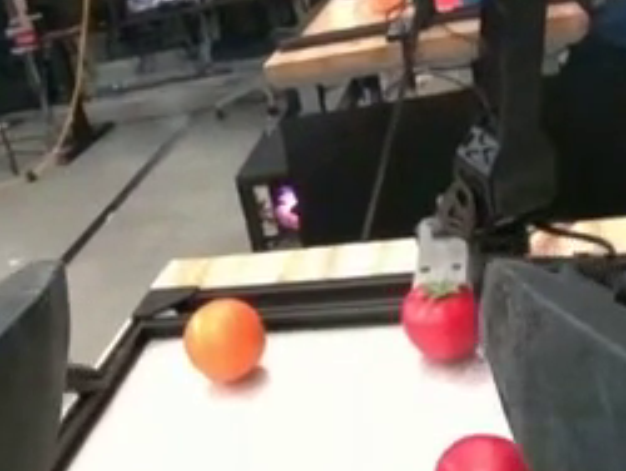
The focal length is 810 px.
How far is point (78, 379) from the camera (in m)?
0.77
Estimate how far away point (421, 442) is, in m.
0.61
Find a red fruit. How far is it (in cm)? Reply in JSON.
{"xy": [439, 306], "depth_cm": 67.4}
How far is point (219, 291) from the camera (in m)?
0.90
